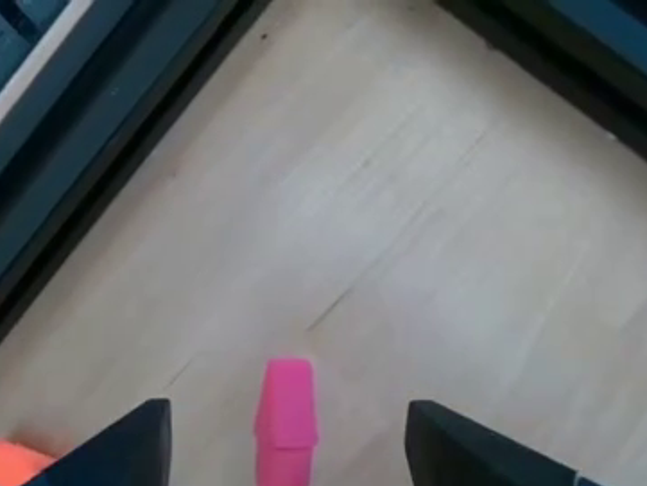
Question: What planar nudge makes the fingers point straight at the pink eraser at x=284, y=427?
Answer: Left 0.3 centimetres; down 0.0 centimetres.

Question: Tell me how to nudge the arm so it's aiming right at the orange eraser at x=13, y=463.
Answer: Left 6.1 centimetres; down 1.9 centimetres.

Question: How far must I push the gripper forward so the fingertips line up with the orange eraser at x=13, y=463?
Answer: 1.3 centimetres.

